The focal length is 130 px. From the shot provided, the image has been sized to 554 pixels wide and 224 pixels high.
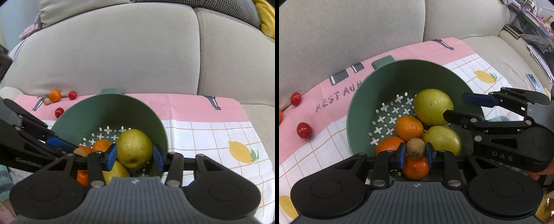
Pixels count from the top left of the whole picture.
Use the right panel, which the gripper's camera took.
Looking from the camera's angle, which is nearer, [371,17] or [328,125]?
[328,125]

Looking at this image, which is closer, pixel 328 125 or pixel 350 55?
pixel 328 125

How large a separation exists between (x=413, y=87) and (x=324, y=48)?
8.29 inches

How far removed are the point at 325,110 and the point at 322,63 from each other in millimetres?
109

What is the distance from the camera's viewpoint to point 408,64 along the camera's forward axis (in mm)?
180

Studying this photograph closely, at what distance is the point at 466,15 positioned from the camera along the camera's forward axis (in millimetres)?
360

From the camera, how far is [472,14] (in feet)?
1.227

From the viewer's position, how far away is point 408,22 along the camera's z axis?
27.7 centimetres

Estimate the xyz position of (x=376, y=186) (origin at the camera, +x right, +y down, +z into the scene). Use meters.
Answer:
(-0.021, 0.037, 0.058)

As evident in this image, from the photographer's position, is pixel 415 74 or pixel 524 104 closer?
pixel 524 104

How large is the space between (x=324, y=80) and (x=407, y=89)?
19.6 cm

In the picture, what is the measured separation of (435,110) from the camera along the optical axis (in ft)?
0.610

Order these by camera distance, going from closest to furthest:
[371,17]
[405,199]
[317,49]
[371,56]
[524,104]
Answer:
1. [405,199]
2. [524,104]
3. [317,49]
4. [371,17]
5. [371,56]

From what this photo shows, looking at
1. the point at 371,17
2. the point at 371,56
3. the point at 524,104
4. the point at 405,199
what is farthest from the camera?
the point at 371,56

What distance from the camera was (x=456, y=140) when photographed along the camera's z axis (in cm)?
17.6

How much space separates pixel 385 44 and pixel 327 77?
0.536 feet

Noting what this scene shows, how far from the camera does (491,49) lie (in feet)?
1.413

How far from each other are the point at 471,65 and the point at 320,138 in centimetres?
40.0

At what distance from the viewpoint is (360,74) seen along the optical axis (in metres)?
0.242

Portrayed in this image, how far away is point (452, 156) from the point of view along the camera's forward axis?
0.092 m

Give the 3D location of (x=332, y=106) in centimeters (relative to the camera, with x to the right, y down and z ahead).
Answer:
(-15.7, -1.6, 20.0)

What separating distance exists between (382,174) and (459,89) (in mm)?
179

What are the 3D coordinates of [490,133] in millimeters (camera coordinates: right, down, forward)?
(68, 17, 104)
